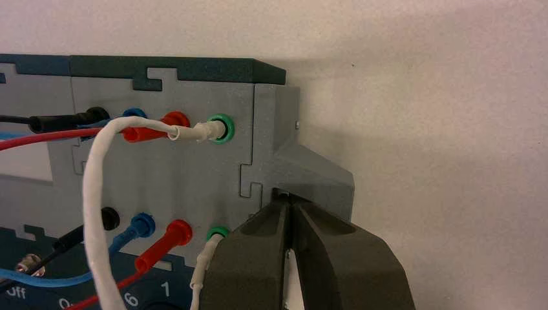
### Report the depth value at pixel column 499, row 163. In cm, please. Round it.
~12 cm.

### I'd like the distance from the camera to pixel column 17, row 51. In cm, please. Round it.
~17 cm.

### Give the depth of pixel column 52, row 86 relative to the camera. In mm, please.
~136 mm.

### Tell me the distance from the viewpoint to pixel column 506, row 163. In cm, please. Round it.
~12 cm.

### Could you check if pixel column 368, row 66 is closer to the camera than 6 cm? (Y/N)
N.

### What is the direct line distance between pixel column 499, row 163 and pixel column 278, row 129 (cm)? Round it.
~10 cm.

